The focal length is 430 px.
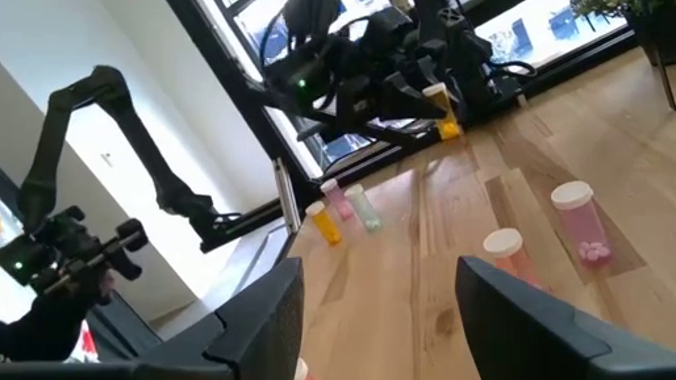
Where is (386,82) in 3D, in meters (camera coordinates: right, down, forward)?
(0.054, -0.119, 0.476)

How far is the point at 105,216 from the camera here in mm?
2957

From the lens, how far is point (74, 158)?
2.82m

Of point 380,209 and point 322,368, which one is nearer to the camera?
point 322,368

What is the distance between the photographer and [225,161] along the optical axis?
12.282 feet

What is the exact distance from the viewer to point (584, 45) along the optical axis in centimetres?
70.9

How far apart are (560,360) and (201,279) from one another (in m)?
3.45

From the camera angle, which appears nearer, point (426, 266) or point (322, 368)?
point (322, 368)

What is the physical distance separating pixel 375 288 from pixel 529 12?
2.837 feet

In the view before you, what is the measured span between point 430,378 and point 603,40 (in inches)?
25.17

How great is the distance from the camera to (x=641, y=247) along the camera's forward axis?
12.17 inches

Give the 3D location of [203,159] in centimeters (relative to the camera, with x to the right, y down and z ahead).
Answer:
(-118.0, -26.3, 377.6)

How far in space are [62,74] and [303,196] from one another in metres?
2.87

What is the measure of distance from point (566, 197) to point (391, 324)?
18.5 cm

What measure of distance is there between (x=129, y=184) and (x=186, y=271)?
74.4cm

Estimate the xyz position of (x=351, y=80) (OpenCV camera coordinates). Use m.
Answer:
(0.016, -0.124, 0.491)

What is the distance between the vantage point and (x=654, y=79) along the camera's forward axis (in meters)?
0.52

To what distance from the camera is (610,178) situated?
0.40m

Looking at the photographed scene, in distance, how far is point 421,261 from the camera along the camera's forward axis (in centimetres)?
45.5

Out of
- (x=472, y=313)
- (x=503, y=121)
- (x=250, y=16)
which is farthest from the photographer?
(x=250, y=16)

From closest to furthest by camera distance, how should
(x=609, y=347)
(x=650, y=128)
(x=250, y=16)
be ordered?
1. (x=609, y=347)
2. (x=650, y=128)
3. (x=250, y=16)

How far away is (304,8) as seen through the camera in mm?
507

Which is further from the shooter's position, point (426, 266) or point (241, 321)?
point (426, 266)
